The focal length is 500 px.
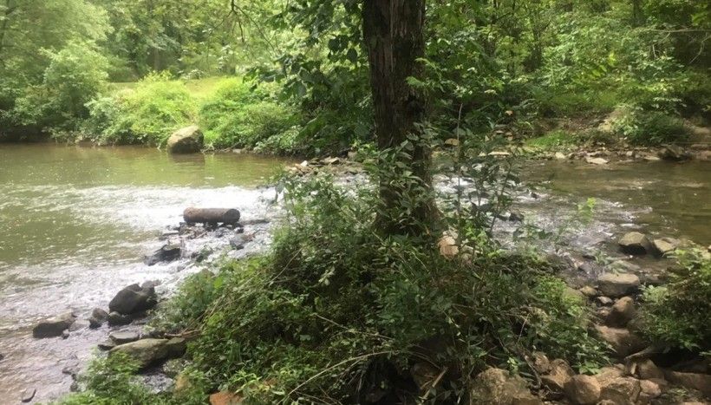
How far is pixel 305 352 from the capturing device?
3.38 meters

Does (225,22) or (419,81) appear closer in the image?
(419,81)

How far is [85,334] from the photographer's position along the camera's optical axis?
16.9 feet

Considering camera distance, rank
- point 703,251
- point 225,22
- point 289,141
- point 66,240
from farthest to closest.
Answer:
1. point 289,141
2. point 66,240
3. point 225,22
4. point 703,251

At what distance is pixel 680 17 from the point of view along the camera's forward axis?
11562mm

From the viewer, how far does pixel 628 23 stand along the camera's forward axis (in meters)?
12.8

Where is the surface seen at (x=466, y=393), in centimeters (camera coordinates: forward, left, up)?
(281, -62, -107)

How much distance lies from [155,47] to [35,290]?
100ft

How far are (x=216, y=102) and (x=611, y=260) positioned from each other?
2161cm

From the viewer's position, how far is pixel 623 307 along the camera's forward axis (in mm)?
3902

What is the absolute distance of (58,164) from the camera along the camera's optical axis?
1712 cm

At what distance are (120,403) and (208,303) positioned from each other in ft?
5.04

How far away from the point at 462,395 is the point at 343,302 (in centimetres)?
119

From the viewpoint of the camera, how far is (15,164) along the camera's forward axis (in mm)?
17281

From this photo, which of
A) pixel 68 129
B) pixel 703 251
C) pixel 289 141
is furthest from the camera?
pixel 68 129

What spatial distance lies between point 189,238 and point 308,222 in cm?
432

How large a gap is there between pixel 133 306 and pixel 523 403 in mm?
4392

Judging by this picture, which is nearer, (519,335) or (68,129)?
(519,335)

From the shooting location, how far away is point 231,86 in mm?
23219

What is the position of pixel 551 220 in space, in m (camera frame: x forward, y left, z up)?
(7.50, -2.95, -0.27)

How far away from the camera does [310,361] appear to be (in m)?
3.30

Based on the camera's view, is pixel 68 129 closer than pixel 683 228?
No

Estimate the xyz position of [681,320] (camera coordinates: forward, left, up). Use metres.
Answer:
(3.31, -2.15, -0.78)
